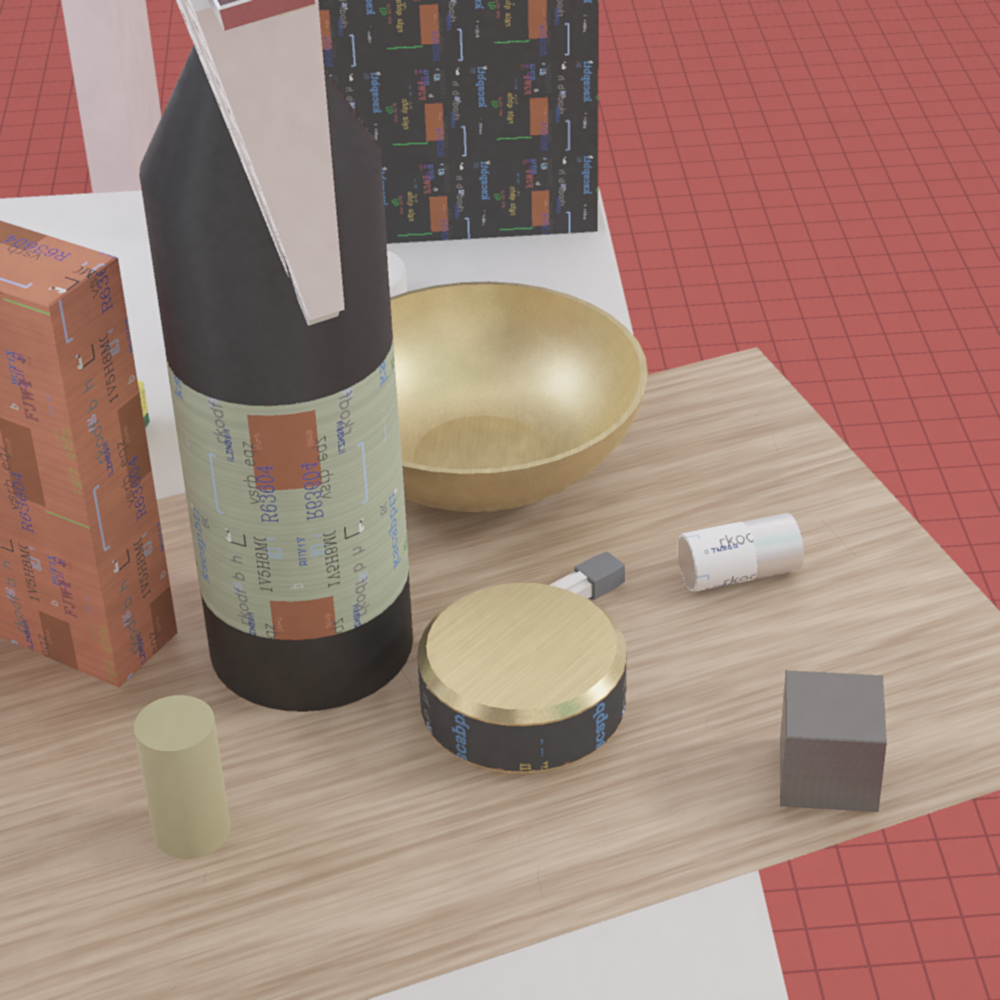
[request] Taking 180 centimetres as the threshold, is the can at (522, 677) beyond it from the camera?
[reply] No.
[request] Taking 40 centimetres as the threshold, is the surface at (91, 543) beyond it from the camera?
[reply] Yes.
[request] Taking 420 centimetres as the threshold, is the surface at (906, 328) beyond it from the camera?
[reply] No.
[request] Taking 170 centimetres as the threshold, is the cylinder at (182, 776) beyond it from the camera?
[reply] No.
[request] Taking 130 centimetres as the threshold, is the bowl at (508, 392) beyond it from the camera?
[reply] No.
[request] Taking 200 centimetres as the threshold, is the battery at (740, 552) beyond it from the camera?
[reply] No.
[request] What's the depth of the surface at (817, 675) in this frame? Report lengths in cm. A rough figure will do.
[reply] About 82 centimetres.
